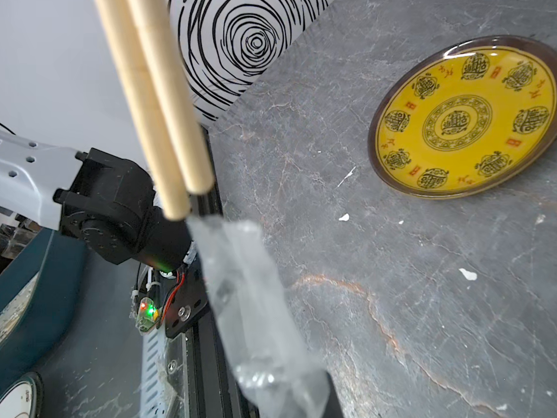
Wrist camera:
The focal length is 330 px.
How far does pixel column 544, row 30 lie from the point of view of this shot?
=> Approx. 249 millimeters
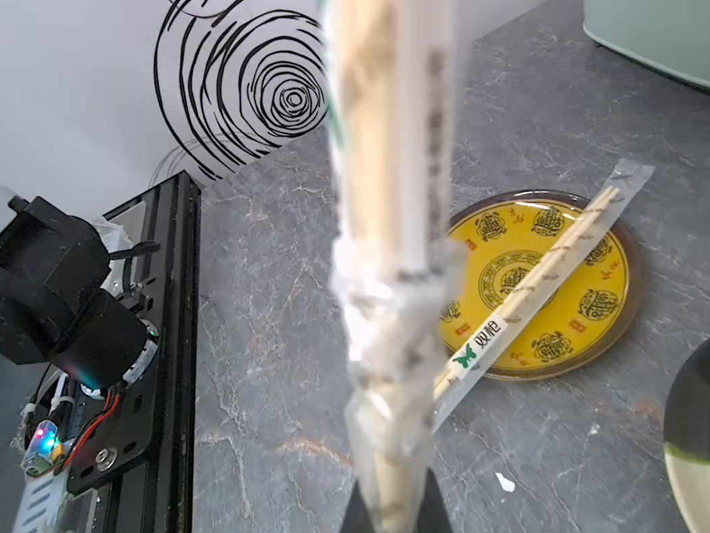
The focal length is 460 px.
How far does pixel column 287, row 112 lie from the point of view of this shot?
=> Approx. 645 millimeters
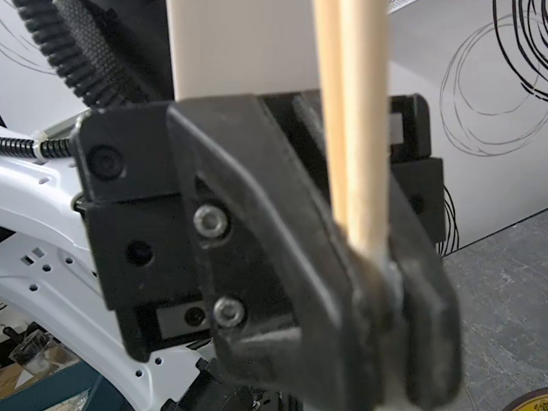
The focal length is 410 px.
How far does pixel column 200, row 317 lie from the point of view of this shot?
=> Approx. 132 millimeters
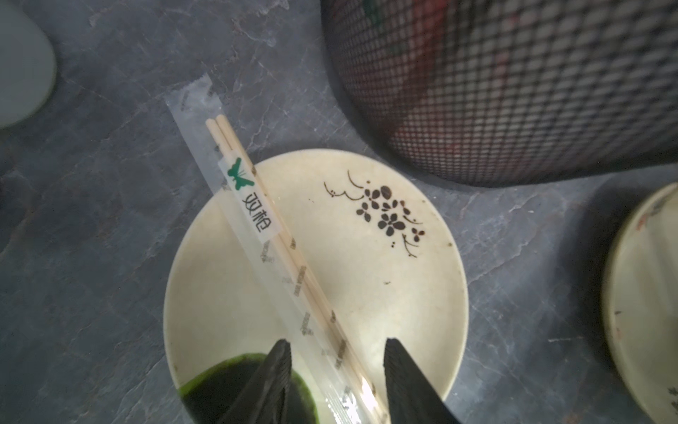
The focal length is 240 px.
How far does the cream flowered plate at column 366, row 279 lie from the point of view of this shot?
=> Approx. 136 millimeters
